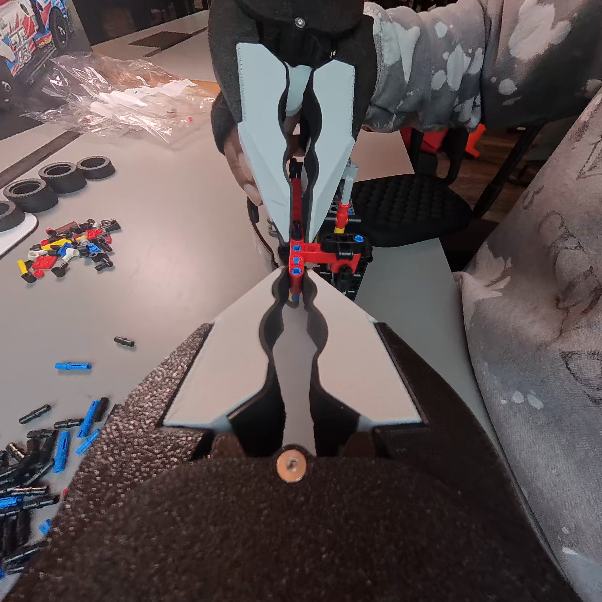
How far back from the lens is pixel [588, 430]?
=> ~144 millimeters
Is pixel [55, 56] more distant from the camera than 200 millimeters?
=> yes
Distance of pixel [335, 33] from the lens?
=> ~137 millimeters
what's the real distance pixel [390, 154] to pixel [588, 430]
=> ~471 millimeters
